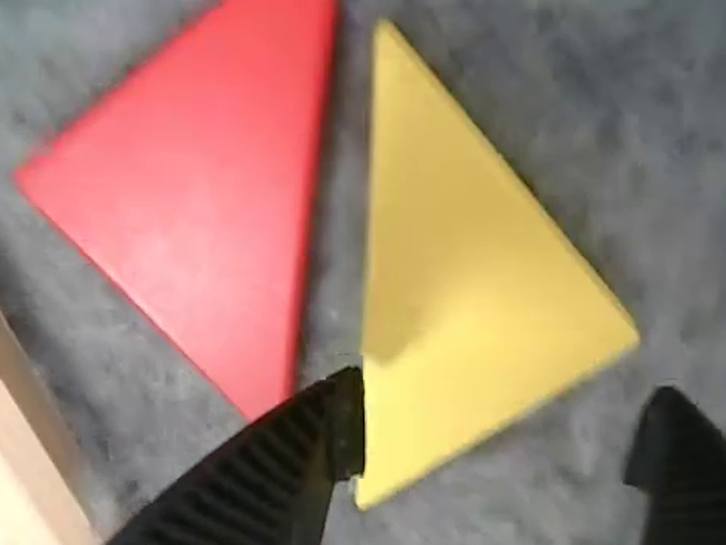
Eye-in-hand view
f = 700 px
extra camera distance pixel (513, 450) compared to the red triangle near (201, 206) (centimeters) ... 2.6
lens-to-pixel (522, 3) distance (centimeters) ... 11.2
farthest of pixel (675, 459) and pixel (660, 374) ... pixel (660, 374)
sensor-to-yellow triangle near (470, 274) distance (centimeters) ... 13.0
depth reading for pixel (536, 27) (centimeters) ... 11.3
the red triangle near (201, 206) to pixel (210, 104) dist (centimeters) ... 1.9
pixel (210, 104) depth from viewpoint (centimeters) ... 11.8
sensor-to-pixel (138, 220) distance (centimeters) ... 12.9
